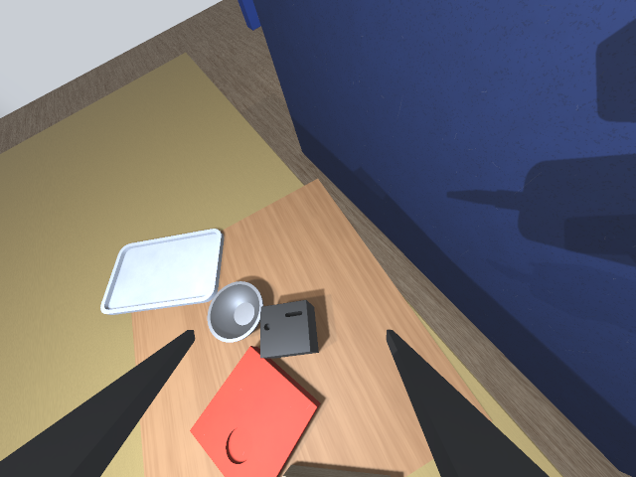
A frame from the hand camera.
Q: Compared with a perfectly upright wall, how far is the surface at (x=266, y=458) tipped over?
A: 90 degrees
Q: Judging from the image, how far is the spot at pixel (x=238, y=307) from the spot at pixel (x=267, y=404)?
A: 15.7 centimeters
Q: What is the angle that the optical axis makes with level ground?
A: 61 degrees
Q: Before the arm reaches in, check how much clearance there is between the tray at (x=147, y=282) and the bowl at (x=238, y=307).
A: 3.0 centimeters
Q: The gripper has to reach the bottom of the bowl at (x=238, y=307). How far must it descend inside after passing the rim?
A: 3.3 centimeters
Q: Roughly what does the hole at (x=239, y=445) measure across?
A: 3.7 centimeters
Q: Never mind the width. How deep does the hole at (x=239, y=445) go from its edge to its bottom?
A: 0.7 centimeters
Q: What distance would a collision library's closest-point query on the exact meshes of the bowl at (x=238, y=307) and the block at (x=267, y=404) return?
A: 1.4 centimeters
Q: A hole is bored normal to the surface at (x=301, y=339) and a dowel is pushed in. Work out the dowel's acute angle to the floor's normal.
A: 0 degrees
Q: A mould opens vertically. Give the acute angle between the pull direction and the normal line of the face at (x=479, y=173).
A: 90 degrees
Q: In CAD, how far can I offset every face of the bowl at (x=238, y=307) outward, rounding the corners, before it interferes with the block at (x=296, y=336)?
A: 0.6 centimeters
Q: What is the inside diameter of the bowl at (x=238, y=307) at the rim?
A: 8.4 centimeters
